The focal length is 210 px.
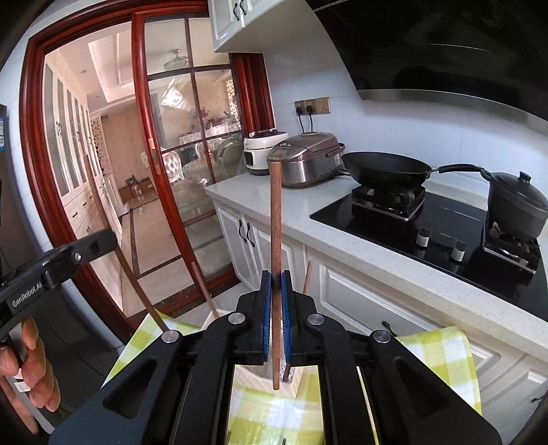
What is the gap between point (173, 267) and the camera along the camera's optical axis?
1919 millimetres

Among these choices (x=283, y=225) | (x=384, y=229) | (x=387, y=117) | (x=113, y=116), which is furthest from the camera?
(x=113, y=116)

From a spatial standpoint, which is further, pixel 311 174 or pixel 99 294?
pixel 99 294

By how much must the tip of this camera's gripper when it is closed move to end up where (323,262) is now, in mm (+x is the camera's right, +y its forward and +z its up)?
(142, 489, -70)

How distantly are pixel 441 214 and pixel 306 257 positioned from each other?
0.492 m

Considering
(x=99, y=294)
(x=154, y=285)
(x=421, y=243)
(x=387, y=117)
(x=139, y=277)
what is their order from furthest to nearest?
(x=139, y=277) > (x=154, y=285) > (x=99, y=294) > (x=387, y=117) > (x=421, y=243)

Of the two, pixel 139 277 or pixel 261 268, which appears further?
pixel 139 277

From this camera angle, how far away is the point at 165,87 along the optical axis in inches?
37.70

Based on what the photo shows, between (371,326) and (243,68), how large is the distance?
5.286 feet

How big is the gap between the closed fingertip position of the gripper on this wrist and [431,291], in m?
0.372

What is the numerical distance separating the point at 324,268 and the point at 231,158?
1.109 m

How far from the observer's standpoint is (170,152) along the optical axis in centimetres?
112.9

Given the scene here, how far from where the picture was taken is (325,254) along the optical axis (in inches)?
23.41

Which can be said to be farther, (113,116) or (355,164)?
(113,116)

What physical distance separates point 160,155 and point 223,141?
1.486 ft

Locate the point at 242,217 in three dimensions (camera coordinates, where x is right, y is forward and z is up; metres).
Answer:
(-0.151, 0.957, 0.041)

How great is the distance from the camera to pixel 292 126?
124.5 cm

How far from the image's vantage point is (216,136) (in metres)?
1.298

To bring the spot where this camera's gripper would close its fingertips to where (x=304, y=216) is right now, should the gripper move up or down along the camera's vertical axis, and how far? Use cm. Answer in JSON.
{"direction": "up", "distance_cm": 6.7}

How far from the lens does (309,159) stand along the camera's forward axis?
0.842 metres

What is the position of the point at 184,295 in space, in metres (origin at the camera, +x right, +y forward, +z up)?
(-0.743, 1.544, -0.565)

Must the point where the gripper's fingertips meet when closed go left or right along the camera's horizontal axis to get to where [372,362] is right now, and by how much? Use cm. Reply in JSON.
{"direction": "right", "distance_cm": 3.3}

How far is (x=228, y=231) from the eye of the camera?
1224mm

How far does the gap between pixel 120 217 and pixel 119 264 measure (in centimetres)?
231.1

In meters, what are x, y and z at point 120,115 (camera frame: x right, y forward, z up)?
(-3.919, 3.723, 2.821)

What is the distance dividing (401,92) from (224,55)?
118.7cm

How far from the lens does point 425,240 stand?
15.95 inches
